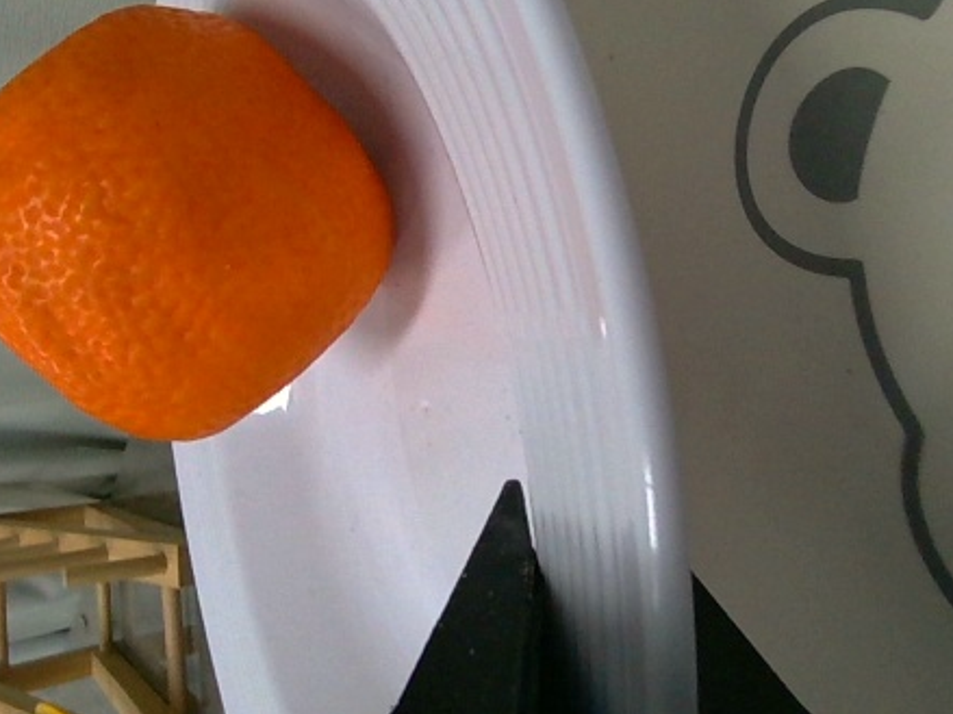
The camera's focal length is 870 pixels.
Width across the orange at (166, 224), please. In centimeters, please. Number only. 6.3
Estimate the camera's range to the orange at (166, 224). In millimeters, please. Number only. 123
